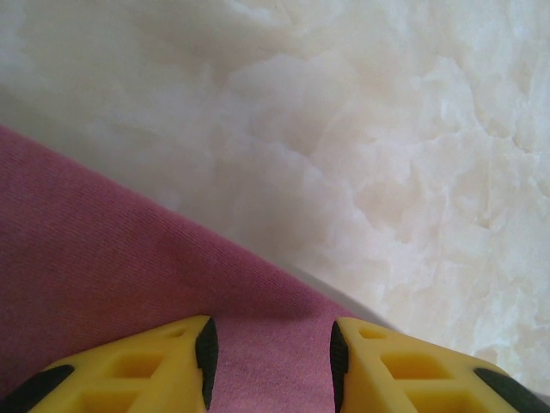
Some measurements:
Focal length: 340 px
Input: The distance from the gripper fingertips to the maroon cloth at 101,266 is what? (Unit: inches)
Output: 1.9 in.
